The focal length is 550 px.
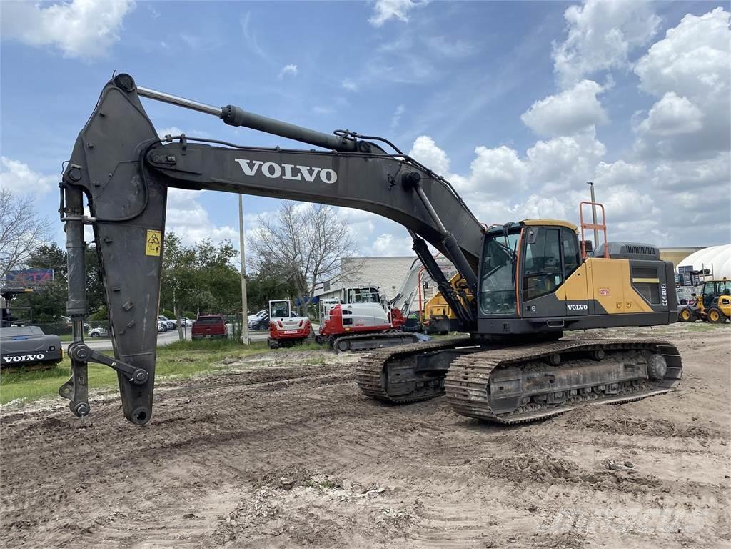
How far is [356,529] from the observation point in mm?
4254

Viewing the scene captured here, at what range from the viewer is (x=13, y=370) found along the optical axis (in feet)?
45.3

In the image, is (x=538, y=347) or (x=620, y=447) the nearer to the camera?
(x=620, y=447)

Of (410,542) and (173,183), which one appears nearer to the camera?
(410,542)

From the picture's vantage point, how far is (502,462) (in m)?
5.59

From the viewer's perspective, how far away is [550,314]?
7680 millimetres

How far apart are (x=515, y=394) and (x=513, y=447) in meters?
1.37

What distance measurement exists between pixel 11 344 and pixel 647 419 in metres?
14.1

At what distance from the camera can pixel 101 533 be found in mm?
4363

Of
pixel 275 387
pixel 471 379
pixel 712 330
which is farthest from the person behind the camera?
pixel 712 330

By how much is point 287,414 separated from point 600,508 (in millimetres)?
5051

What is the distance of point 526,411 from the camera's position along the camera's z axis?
7.58 m

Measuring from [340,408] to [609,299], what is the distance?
4.51 m

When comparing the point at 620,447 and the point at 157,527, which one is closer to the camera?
the point at 157,527

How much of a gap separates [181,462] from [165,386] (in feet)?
21.6

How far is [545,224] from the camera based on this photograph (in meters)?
7.88

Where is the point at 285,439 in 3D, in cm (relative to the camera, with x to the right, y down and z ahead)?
(-101, 208, 695)

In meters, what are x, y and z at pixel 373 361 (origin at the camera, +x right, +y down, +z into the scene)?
(0.13, 1.41, 8.97)

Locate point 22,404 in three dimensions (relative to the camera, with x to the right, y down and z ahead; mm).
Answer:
(-6345, 2410, 10219)

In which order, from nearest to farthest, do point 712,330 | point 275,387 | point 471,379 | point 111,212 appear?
point 111,212 < point 471,379 < point 275,387 < point 712,330

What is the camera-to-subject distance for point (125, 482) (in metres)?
5.54

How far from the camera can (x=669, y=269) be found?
9.52 metres

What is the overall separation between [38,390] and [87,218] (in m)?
8.13
